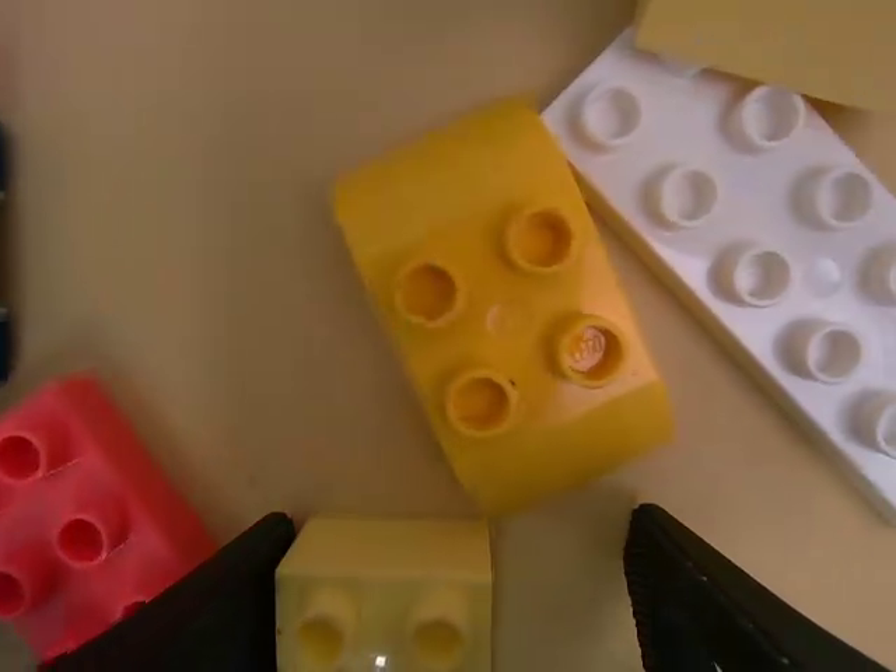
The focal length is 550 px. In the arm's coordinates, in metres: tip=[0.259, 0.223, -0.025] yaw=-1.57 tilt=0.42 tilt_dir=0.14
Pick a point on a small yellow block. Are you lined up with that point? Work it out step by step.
Small yellow block: pixel (385, 580)
Where the gripper would land: (462, 539)
Offset right in the picture ≈ -0.011 m
Offset up in the picture ≈ -0.001 m
Picture right, in the arm's axes = (cos(yaw), sin(yaw)) = (cos(-1.57), sin(-1.57)) = (0.001, -1.000)
Picture up, in the arm's axes = (-sin(yaw), cos(yaw)) = (1.000, 0.001)
Move = offset right × picture right + offset up × picture up = -0.011 × (0.001, -1.000) + (-0.001) × (1.000, 0.001) = (-0.001, 0.011) m
New position = tip + move = (0.259, 0.223) + (-0.001, 0.011) = (0.258, 0.234) m
Length of the move = √((-0.001)² + 0.011²) = 0.011 m
Lined up (within 0.02 m)? 0.011 < 0.02, so yes
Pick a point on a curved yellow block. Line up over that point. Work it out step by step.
Curved yellow block: pixel (497, 300)
Where the gripper would land: (462, 539)
Offset right in the picture ≈ 0.006 m
Offset up in the picture ≈ 0.040 m
Picture right, in the arm's axes = (cos(yaw), sin(yaw)) = (cos(-1.57), sin(-1.57)) = (0.001, -1.000)
Picture up, in the arm's axes = (-sin(yaw), cos(yaw)) = (1.000, 0.001)
Move = offset right × picture right + offset up × picture up = 0.006 × (0.001, -1.000) + 0.040 × (1.000, 0.001) = (0.040, -0.006) m
New position = tip + move = (0.259, 0.223) + (0.040, -0.006) = (0.299, 0.217) m
Length of the move = √(0.040² + (-0.006)²) = 0.040 m
Lined up already (within 0.02 m)? 0.040 ≥ 0.02, so no
